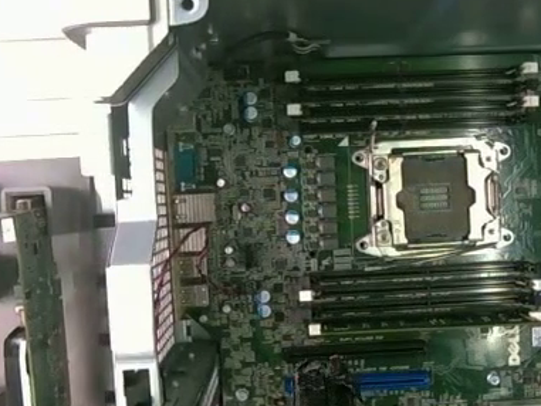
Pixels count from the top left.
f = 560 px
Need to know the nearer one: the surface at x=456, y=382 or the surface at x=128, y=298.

The surface at x=128, y=298

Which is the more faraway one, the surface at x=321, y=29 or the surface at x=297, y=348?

The surface at x=297, y=348

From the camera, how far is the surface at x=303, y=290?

342mm

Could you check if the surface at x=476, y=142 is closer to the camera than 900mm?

Yes

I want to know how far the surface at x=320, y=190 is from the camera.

353mm

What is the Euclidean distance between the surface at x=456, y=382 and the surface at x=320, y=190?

155mm

